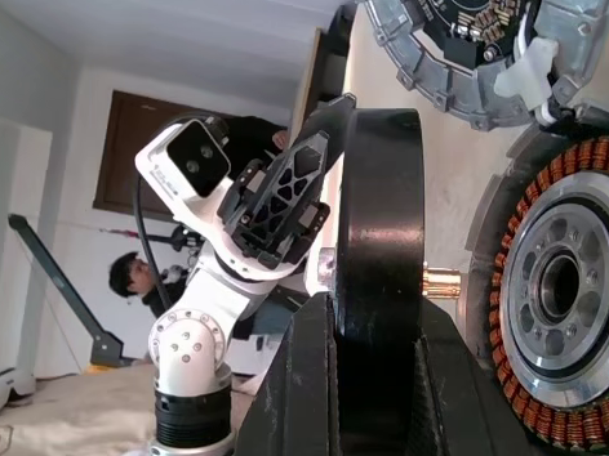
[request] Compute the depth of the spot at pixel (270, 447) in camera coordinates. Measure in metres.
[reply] 0.063 metres
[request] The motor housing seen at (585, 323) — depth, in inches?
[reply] 5.0 inches
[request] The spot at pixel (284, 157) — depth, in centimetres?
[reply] 25.1 centimetres
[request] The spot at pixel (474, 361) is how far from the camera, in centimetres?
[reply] 7.4 centimetres
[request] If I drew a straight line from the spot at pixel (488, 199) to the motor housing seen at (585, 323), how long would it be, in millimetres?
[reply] 61 millimetres
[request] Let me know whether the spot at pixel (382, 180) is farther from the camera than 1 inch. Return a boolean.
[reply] True
